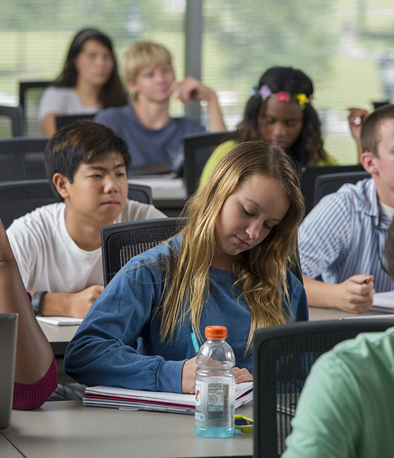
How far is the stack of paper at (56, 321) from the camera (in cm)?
402.7
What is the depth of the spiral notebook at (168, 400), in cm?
347.5
